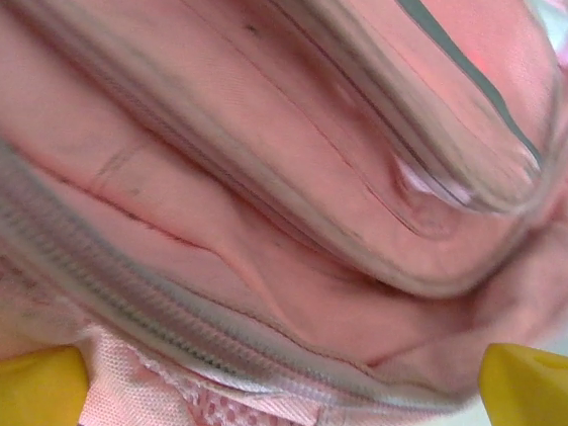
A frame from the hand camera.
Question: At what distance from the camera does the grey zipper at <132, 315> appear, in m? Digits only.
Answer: 0.080

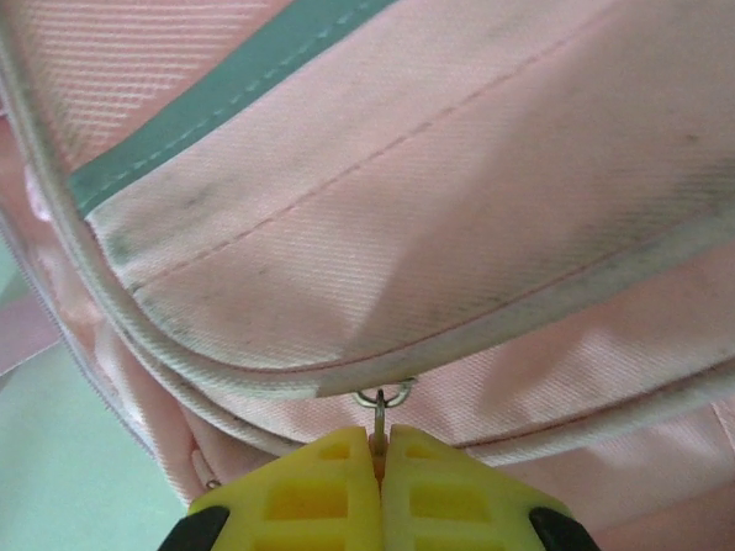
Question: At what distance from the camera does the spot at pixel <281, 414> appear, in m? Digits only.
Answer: 0.101

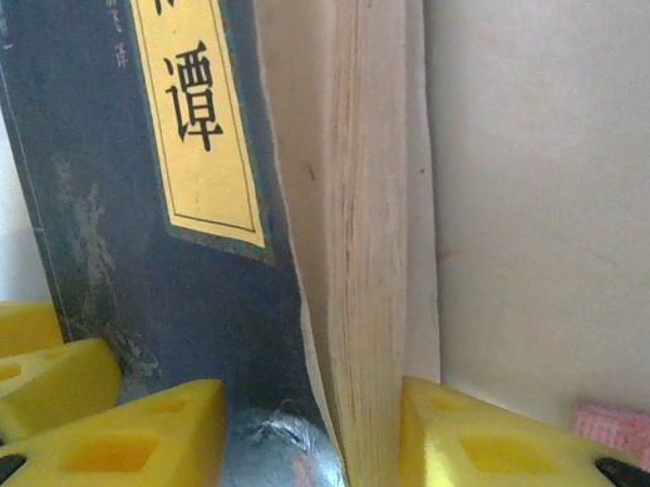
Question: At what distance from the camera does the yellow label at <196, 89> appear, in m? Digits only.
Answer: 0.082

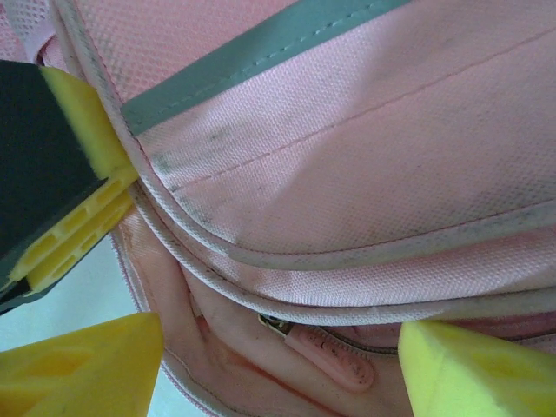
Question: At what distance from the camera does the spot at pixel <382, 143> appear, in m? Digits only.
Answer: 0.078

